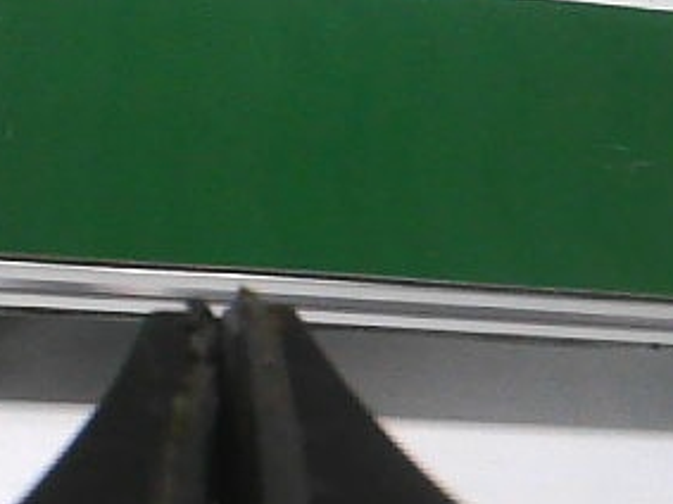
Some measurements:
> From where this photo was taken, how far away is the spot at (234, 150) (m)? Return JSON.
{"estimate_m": 0.375}
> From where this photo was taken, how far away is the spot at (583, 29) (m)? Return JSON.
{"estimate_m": 0.461}
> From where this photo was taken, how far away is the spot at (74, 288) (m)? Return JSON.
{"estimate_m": 0.335}
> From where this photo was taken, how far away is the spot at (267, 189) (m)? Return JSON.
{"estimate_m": 0.367}
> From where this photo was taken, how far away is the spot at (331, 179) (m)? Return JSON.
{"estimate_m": 0.377}
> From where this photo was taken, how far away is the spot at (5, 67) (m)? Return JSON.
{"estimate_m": 0.374}
